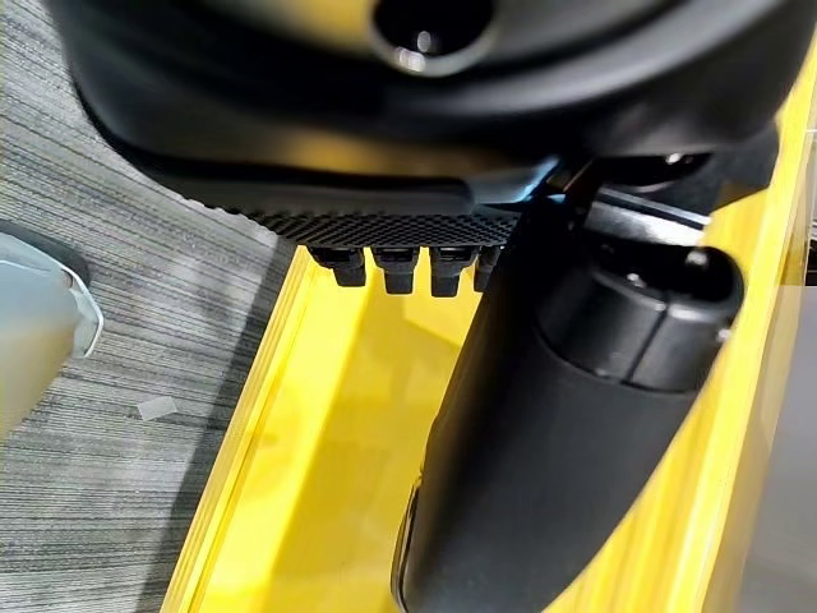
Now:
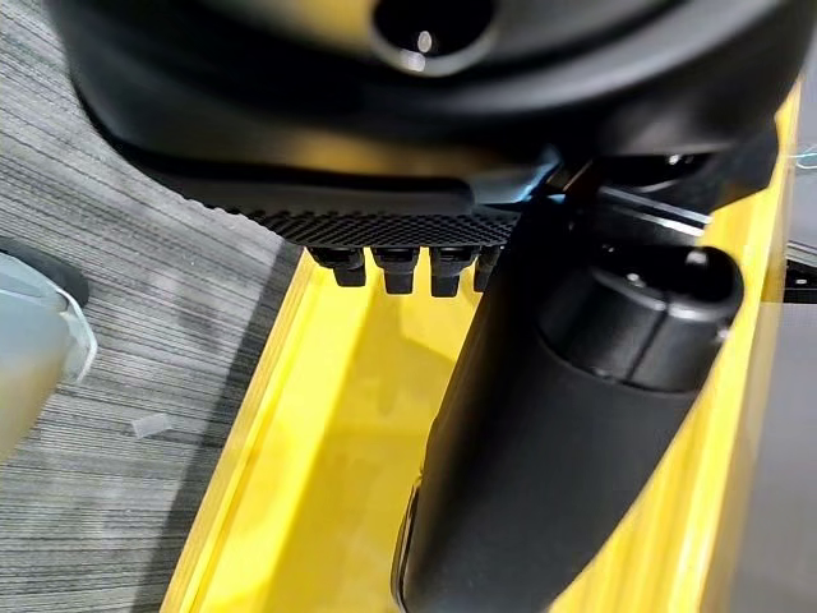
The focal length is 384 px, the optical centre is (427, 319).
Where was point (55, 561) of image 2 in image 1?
[68, 539]
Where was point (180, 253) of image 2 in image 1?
[181, 235]
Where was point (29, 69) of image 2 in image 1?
[20, 46]
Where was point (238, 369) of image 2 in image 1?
[242, 353]
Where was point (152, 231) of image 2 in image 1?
[151, 213]
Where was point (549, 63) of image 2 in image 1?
on the gripper
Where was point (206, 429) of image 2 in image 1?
[210, 412]
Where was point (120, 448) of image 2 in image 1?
[126, 431]
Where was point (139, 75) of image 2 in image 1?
on the gripper
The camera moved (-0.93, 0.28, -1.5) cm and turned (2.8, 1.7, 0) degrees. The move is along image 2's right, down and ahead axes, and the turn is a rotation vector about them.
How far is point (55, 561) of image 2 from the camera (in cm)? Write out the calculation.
Match in image 1: (68, 539)
Lens distortion: too large to triangulate
Depth ≈ 46.9 cm
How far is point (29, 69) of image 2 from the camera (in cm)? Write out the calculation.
Match in image 1: (20, 46)
Lens distortion: too large to triangulate
Depth ≈ 42.9 cm
